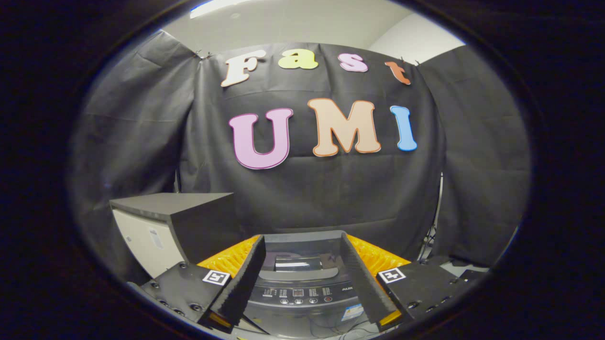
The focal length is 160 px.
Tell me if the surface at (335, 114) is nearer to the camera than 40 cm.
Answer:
no
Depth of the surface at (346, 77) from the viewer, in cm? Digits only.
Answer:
66.8
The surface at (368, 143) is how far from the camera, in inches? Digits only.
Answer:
26.5
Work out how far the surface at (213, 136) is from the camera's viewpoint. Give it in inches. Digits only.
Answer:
25.9
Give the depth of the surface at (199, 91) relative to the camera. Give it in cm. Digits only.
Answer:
61.9
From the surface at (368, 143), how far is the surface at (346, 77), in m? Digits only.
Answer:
0.429
